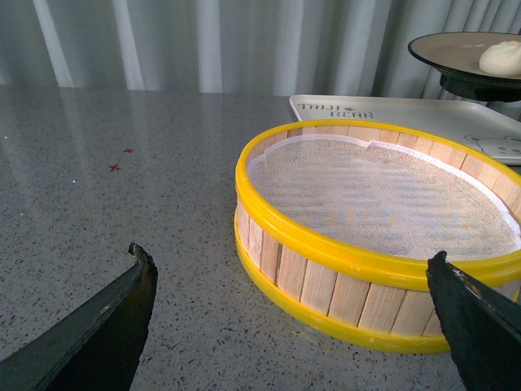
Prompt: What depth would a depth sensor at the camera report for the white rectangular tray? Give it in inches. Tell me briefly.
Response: 22.6 inches or so.

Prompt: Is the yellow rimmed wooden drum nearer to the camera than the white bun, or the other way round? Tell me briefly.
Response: The yellow rimmed wooden drum is nearer the lens.

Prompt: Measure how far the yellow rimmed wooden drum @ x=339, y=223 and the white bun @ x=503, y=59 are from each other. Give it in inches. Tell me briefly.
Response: Somewhere around 12.1 inches.

